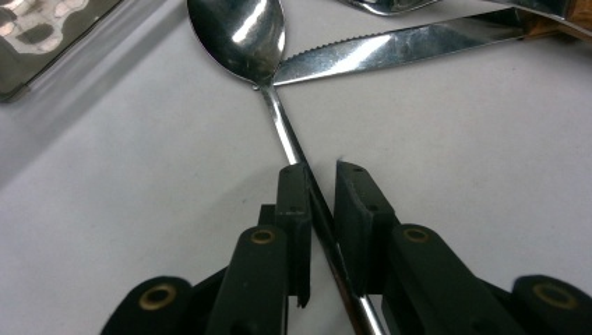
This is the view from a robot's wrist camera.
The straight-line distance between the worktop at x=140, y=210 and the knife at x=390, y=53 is 11 centimetres.
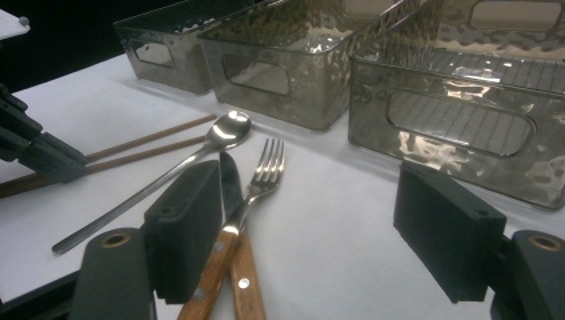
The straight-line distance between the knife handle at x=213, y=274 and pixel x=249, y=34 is 31 centimetres.
